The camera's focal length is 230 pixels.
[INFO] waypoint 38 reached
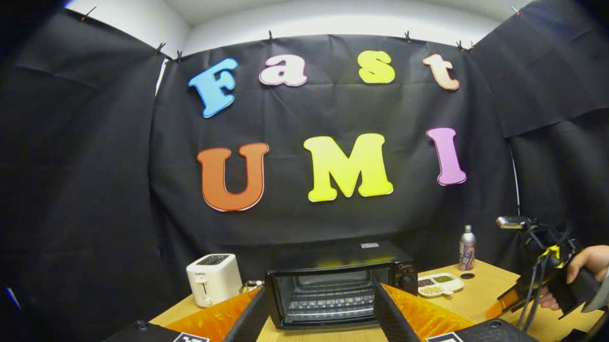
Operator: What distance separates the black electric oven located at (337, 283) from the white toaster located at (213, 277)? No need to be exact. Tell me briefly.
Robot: Around 360mm, point to point.
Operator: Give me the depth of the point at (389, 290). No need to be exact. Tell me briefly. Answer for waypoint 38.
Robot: Estimated at 117mm.
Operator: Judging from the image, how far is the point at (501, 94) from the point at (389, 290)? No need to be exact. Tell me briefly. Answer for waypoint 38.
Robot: Roughly 1253mm.
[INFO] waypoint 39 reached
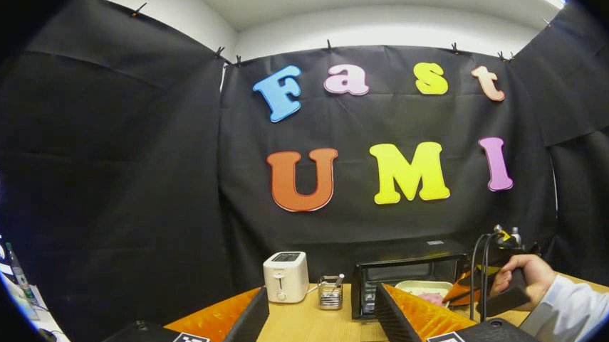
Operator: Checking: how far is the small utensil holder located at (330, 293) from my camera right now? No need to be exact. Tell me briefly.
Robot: Around 559mm.
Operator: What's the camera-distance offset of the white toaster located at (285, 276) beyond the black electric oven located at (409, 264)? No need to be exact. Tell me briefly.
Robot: Around 163mm deeper.
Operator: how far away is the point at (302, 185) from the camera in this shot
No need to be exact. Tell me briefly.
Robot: Depth: 972mm.
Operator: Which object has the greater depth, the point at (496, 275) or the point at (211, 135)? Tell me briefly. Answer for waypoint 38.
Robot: The point at (211, 135) lies farther out.
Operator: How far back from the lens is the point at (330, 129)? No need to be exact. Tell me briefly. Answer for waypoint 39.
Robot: I'd say 1014mm.
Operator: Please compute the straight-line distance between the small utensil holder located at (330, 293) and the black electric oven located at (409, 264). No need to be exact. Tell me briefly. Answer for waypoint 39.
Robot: I'd say 263mm.
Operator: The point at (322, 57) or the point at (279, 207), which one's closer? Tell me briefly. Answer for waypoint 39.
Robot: Going with the point at (279, 207).
